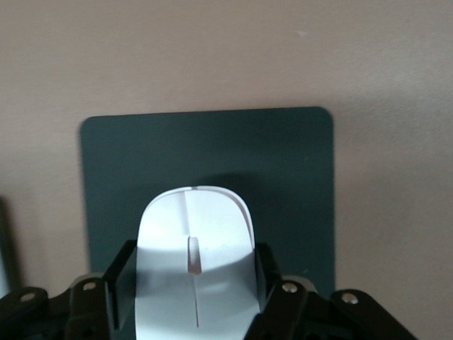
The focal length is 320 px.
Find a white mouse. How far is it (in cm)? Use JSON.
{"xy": [195, 255], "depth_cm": 13.9}
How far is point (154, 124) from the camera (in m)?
0.20
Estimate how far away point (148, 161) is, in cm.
20.3
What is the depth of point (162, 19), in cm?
19.9
